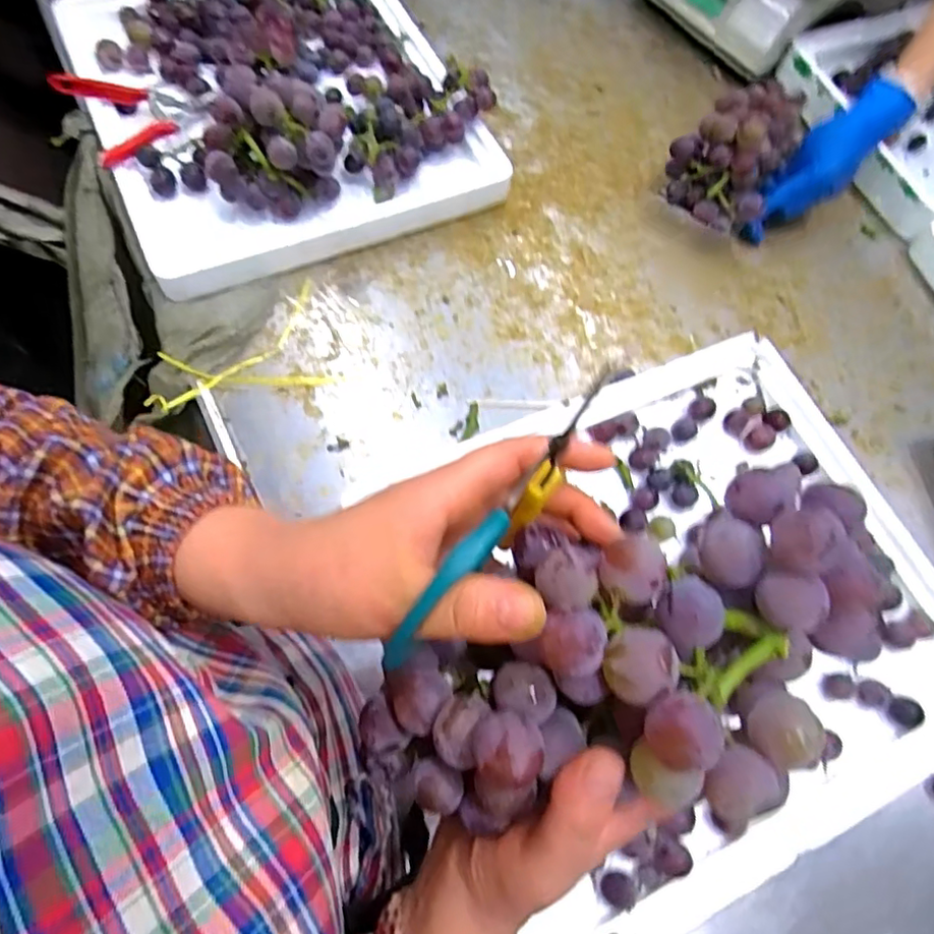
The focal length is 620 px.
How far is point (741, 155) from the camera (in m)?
0.627
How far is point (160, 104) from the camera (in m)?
0.655
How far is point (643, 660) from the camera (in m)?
0.202
